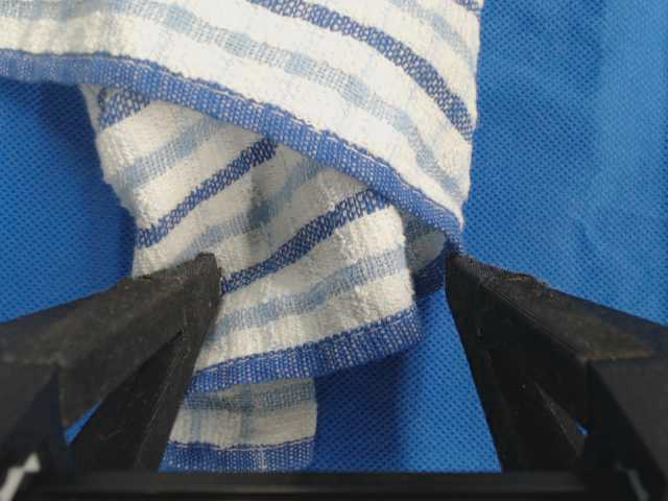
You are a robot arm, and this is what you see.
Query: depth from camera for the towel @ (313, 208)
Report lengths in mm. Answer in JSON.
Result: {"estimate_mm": 137}
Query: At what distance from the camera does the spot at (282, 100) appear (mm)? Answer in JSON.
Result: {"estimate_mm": 128}
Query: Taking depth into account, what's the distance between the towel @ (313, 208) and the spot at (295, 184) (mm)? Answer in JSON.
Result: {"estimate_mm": 7}
